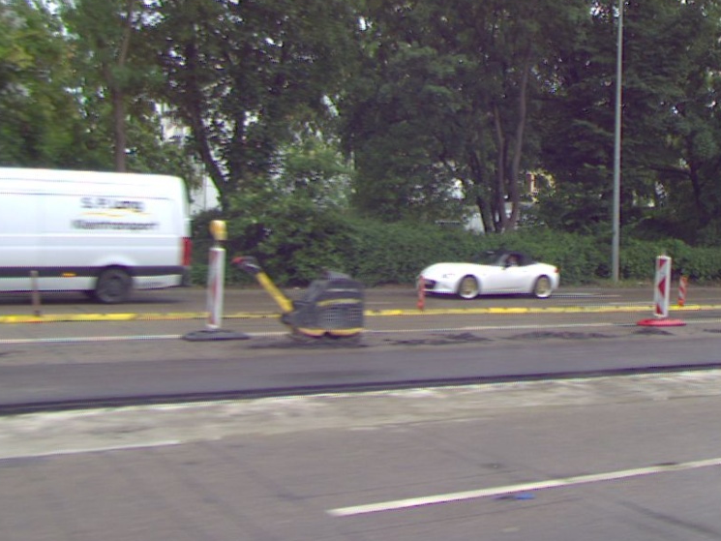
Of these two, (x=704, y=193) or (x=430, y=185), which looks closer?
(x=430, y=185)

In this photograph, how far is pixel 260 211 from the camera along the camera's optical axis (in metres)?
24.7

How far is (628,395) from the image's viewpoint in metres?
9.20

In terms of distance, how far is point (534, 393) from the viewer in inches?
371

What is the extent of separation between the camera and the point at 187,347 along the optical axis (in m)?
11.6

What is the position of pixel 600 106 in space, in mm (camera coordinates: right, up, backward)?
(8224, 5360, -31901)

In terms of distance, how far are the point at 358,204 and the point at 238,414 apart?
72.2ft

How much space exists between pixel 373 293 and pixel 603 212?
45.3 feet

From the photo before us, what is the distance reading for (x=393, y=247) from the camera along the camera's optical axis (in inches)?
1047

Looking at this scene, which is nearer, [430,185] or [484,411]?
[484,411]

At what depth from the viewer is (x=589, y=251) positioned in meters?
29.8

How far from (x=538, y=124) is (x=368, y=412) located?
25.8 meters

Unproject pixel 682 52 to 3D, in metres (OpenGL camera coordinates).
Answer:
(10.64, 6.88, -30.65)

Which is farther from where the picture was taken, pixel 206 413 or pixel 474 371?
pixel 474 371

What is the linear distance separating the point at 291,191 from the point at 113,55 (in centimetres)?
556

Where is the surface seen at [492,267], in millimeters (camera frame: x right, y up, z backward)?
(3382, 67, -23968)

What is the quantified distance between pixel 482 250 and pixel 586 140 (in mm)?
7417

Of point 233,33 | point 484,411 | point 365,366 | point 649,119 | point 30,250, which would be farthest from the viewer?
point 649,119

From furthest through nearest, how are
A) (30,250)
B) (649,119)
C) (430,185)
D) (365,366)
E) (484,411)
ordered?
(649,119)
(430,185)
(30,250)
(365,366)
(484,411)

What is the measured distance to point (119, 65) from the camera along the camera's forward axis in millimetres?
23815

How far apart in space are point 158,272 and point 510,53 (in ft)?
50.0

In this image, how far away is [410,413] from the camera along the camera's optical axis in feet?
27.6

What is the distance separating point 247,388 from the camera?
30.6 feet
